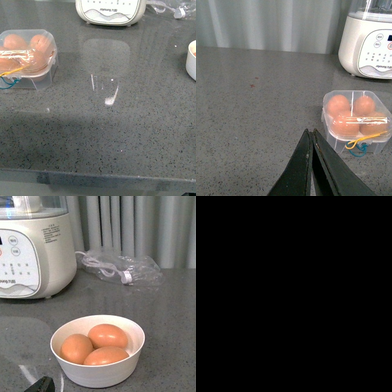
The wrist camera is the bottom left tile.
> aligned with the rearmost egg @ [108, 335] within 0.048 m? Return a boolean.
false
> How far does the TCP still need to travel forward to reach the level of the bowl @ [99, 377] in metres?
0.129 m
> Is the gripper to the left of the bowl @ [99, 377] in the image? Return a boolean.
false
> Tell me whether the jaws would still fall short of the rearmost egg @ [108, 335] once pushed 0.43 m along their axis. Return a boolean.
false
